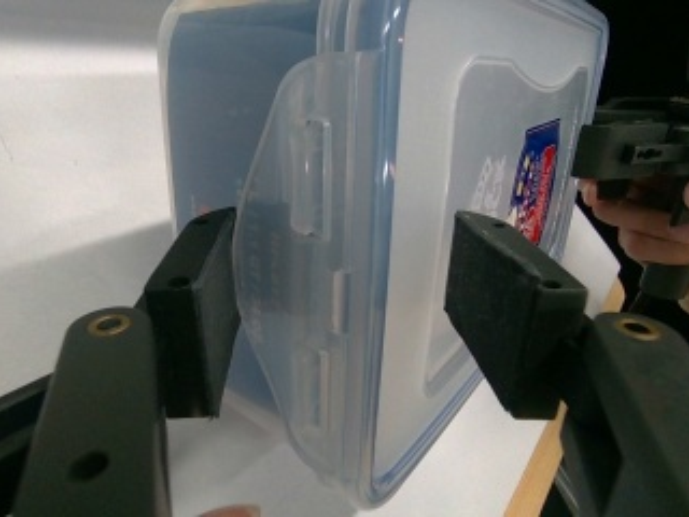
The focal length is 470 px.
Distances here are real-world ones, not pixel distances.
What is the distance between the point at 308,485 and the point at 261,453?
0.066 feet

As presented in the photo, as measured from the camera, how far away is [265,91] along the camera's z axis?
0.344 feet

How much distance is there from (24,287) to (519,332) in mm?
134

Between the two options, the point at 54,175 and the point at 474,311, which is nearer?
the point at 474,311

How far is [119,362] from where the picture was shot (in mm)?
63

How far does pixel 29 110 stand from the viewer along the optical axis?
6.22 inches

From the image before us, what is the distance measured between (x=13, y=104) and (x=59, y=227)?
0.050 m

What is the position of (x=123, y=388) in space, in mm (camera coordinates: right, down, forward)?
(-29, 17, 59)

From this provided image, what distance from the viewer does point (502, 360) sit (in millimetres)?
89

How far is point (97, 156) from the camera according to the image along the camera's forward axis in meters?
0.168

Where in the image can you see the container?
[418, 162]

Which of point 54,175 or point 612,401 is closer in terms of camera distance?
point 612,401

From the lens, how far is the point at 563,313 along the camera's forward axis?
80 mm

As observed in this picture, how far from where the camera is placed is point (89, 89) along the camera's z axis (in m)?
0.179

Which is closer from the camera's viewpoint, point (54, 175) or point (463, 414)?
point (54, 175)

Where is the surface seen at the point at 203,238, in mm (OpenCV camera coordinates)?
(-29, -4, 94)

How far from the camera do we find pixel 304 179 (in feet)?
0.325

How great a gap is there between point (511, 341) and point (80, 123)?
167 mm
